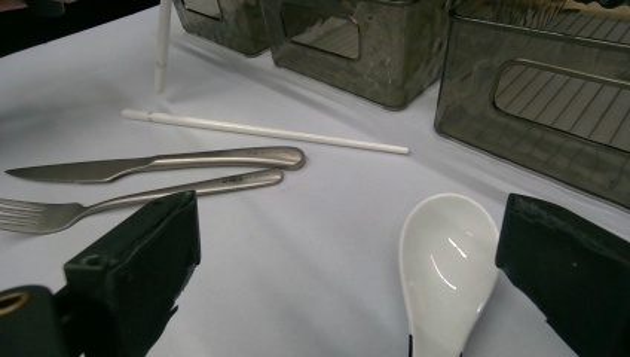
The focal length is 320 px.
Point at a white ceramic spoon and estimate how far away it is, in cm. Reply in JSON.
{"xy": [449, 238], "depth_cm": 14.6}
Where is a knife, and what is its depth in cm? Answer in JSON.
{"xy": [286, 158], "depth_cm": 21.3}
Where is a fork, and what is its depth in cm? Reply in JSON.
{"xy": [27, 217], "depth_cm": 20.5}
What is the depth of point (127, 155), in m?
0.247
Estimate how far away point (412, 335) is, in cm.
12.4
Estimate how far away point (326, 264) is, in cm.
16.1
